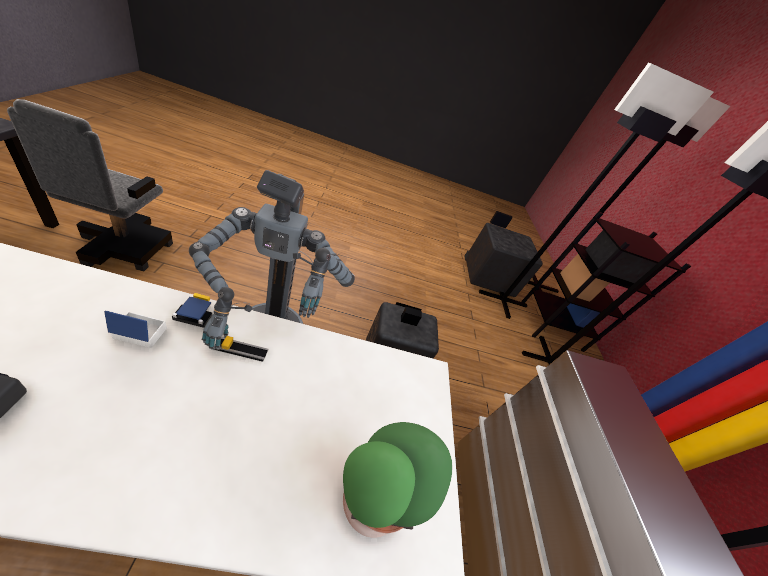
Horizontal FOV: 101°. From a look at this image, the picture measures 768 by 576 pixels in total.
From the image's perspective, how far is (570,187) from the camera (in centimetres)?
488.4

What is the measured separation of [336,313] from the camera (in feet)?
9.032

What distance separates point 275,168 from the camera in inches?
165.80

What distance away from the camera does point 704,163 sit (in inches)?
118.46

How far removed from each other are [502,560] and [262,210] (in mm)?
2023

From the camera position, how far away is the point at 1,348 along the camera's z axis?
114.3cm

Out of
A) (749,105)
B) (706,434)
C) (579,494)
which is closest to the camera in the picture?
(579,494)

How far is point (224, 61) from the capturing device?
4928 millimetres

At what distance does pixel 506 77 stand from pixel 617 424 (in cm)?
516.5

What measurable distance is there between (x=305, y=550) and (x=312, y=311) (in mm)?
792

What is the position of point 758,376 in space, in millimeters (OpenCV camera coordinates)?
(2318, 548, 1969)

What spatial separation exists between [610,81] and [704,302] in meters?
3.797

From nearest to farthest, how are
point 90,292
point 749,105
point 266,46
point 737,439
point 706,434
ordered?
point 90,292 < point 737,439 < point 706,434 < point 749,105 < point 266,46

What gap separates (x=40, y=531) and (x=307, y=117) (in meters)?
5.725

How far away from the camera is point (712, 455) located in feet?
6.801

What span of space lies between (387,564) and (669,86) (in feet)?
10.645

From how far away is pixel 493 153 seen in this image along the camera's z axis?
17.996ft

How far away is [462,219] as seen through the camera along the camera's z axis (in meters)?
4.855

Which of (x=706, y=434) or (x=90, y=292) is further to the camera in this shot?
(x=706, y=434)

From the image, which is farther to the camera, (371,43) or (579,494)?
(371,43)

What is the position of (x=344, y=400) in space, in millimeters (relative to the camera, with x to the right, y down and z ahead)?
(-174, 495, 1400)

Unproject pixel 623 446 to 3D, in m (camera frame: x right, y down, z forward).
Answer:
(0.896, 0.593, 1.191)

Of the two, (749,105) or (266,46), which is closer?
(749,105)
